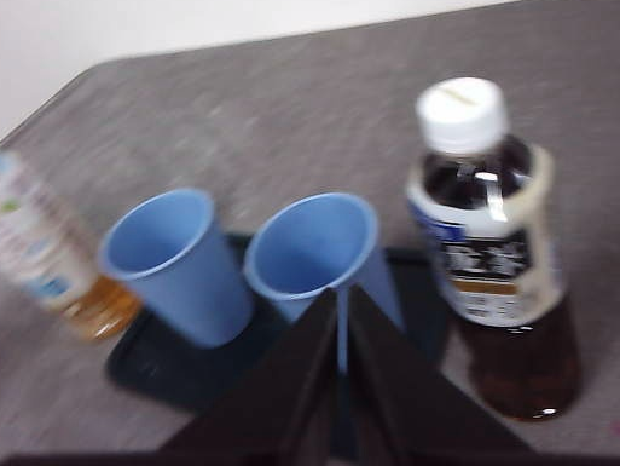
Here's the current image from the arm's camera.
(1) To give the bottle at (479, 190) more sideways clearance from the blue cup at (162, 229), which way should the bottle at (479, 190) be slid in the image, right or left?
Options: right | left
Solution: right
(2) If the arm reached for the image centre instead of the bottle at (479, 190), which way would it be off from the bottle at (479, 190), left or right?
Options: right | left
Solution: left
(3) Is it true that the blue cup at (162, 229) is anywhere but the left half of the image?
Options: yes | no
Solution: no
